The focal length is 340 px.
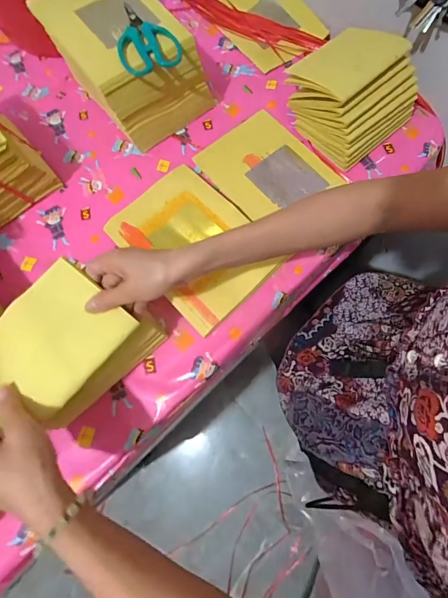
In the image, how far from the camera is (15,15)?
57.7 centimetres

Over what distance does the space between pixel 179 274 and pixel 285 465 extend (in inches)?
23.14

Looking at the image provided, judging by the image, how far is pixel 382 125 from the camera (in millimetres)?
460

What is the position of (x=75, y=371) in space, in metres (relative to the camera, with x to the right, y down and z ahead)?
(-0.153, 0.071, 0.399)

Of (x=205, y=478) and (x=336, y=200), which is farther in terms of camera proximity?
(x=205, y=478)

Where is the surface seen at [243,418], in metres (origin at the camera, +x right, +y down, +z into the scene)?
(0.073, 0.381, 1.190)

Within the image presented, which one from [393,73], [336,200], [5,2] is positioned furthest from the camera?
[5,2]

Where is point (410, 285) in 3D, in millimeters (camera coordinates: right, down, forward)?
(350, -25, 602)

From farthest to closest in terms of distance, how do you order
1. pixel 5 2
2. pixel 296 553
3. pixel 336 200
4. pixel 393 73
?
pixel 296 553 → pixel 5 2 → pixel 393 73 → pixel 336 200

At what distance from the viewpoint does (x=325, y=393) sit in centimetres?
54.7

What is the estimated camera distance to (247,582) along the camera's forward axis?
1076mm

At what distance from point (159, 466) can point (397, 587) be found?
29.19 inches

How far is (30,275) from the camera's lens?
21.24 inches

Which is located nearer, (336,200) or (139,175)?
(336,200)

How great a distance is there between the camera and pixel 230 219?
19.52 inches

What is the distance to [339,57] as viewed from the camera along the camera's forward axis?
1.406ft

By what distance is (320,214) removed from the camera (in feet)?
1.128

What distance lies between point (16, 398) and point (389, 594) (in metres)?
0.595

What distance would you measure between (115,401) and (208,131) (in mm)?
441

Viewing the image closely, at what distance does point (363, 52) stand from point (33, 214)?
56.2 cm

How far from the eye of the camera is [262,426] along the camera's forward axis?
1.178 meters

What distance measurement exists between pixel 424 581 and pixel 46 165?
2.315 feet

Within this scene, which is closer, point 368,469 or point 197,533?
point 368,469
